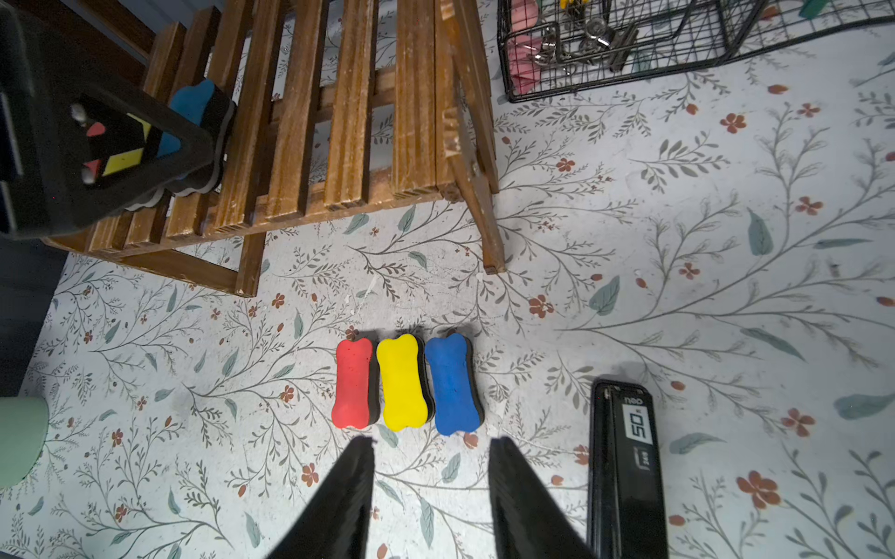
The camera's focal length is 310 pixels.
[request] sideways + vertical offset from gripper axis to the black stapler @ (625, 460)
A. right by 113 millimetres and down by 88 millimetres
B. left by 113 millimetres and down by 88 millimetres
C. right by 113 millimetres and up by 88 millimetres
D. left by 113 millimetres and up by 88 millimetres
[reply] A.
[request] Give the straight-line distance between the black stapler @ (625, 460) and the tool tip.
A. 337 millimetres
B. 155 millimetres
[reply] B.
